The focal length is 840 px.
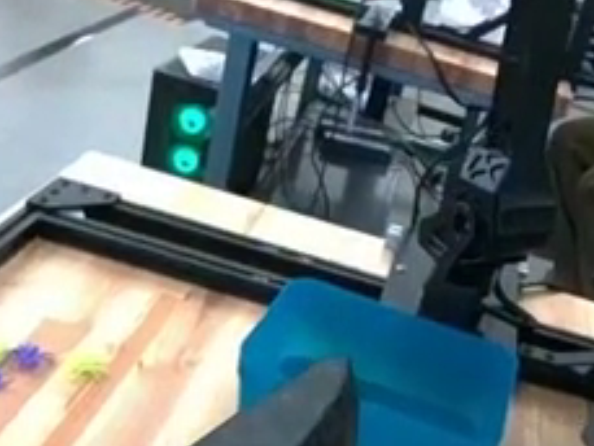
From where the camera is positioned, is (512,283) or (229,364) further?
(512,283)

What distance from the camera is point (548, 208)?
0.66 metres

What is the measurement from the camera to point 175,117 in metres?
2.28

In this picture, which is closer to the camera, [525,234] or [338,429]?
[338,429]

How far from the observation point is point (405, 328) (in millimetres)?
641

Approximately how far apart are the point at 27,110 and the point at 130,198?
2.41 meters

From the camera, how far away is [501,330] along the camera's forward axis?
70.5cm

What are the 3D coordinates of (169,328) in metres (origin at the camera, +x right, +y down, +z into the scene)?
(-0.097, 0.084, 0.688)

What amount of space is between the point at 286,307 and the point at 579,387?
273mm

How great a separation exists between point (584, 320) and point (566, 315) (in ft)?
0.06

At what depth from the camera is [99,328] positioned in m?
0.67

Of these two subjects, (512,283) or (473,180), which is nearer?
(473,180)

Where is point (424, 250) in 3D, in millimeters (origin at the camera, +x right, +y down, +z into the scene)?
(116, 25, 753)

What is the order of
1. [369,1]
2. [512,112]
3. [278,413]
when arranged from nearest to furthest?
1. [278,413]
2. [512,112]
3. [369,1]

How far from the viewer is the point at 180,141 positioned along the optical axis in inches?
90.22

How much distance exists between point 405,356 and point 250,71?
131.9 centimetres

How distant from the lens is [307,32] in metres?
1.69

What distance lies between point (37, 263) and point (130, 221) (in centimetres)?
9.6

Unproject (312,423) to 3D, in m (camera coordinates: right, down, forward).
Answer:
(0.002, 0.020, 0.083)

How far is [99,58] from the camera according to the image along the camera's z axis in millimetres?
3669

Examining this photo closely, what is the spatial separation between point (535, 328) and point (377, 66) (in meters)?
1.03

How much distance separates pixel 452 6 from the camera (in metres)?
1.91

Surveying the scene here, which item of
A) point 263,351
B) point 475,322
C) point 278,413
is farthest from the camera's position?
point 475,322
